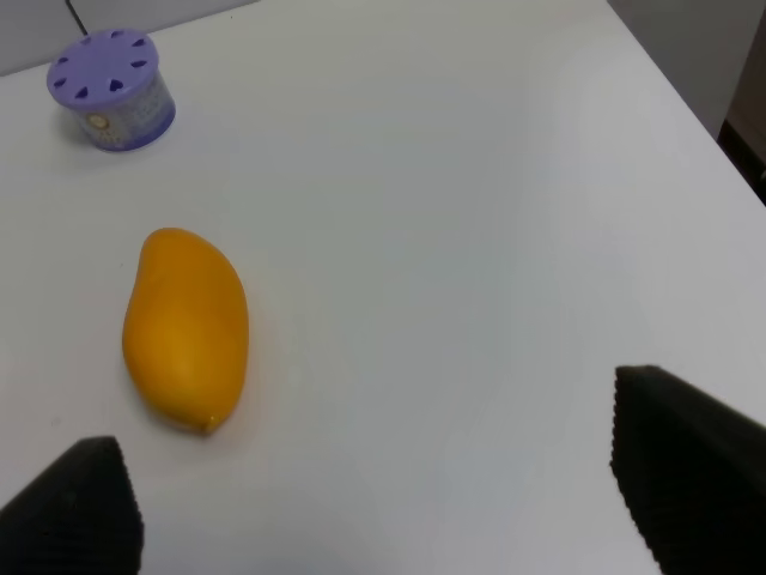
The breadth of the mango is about 66mm.
